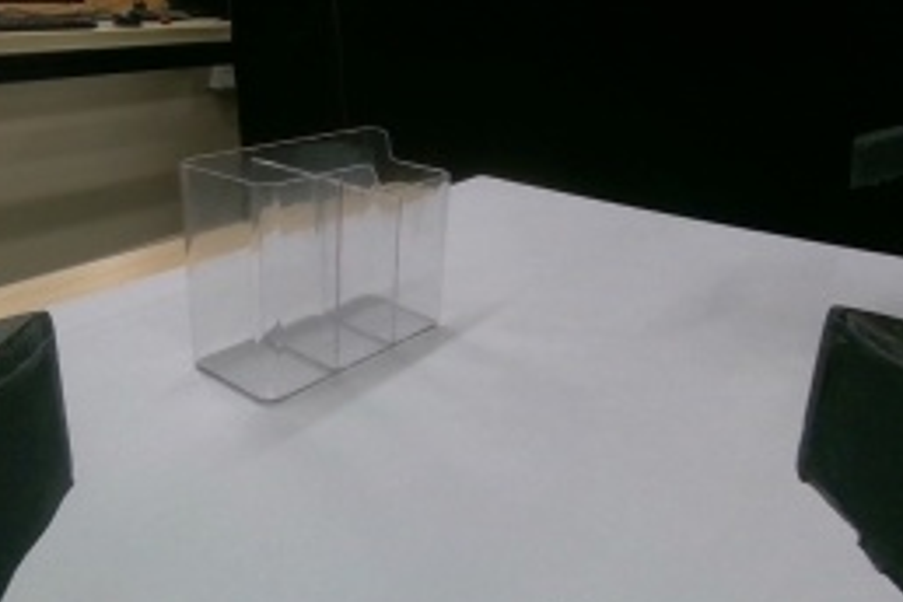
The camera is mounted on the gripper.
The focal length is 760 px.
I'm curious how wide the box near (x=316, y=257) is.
roughly 13.0 centimeters
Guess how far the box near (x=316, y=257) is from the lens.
roughly 33.0 centimeters
